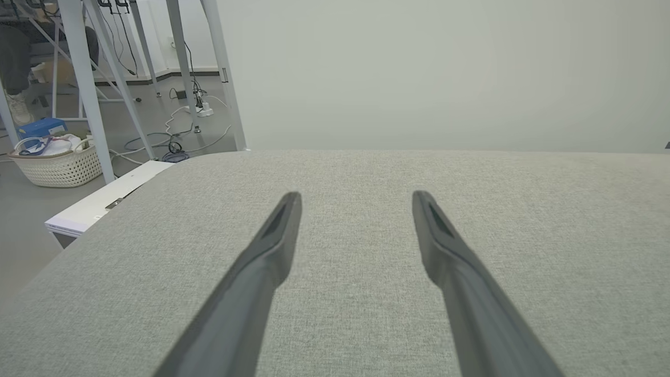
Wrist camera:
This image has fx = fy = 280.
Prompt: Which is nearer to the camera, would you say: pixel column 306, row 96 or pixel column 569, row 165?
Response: pixel column 569, row 165

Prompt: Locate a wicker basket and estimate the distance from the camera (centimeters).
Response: column 57, row 162, 108 cm

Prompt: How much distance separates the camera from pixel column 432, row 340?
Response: 20 cm

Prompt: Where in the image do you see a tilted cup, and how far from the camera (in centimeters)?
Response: no tilted cup visible

